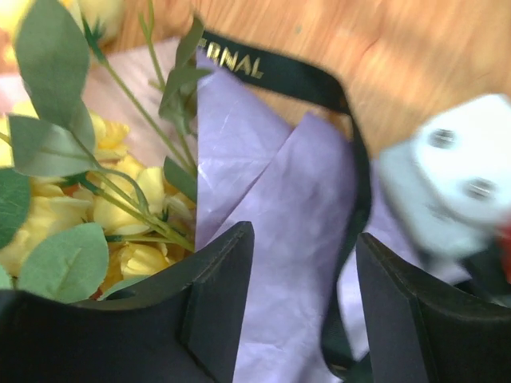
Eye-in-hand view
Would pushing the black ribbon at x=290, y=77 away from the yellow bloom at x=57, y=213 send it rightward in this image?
Yes.

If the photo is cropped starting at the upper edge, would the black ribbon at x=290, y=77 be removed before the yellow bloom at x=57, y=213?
Yes.

